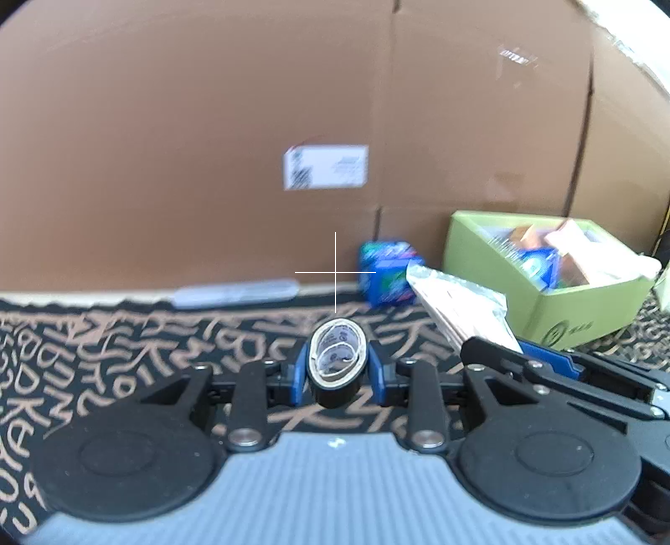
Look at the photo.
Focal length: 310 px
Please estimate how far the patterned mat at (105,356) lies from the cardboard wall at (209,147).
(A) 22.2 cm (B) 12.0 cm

A

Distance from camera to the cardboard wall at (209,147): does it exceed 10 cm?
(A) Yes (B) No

A

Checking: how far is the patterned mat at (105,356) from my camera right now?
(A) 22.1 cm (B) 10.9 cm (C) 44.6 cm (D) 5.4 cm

A

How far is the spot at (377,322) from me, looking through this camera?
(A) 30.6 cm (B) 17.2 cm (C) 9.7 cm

A

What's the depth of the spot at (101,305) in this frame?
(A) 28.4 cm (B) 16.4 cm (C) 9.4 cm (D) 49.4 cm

A

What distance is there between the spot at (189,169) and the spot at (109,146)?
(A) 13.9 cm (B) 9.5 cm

B

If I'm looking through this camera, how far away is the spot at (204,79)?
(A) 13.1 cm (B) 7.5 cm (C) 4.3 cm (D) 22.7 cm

D

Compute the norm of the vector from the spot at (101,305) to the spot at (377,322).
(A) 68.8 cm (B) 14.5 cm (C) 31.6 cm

C

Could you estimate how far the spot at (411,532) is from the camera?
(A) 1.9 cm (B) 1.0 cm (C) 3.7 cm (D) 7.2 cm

C

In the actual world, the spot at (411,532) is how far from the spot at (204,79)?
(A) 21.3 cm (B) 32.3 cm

B

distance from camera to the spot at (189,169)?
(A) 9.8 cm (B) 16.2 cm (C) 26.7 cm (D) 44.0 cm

C

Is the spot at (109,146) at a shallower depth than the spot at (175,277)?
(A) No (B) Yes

B

